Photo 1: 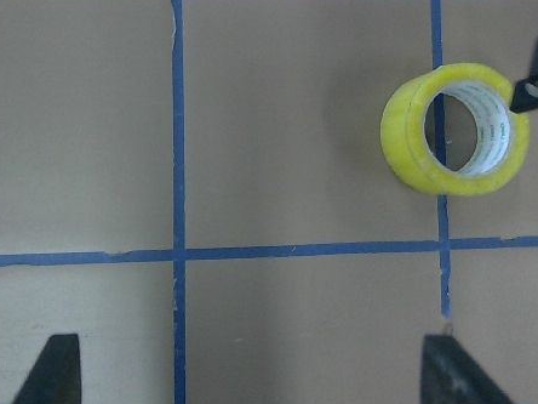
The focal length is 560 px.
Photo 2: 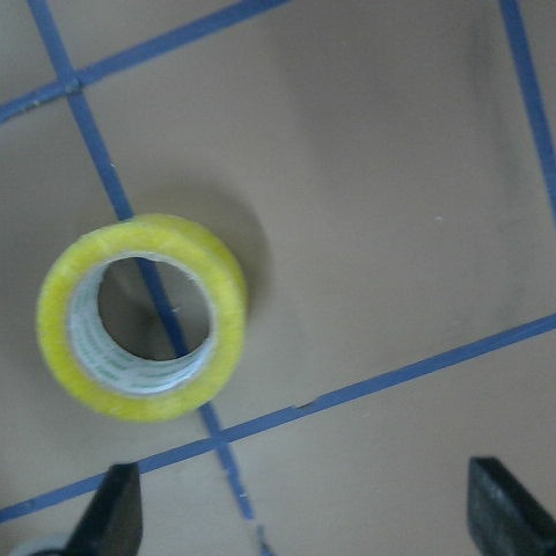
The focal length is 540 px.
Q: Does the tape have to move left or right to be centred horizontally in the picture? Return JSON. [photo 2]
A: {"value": "right"}
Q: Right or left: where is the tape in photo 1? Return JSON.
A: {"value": "right"}
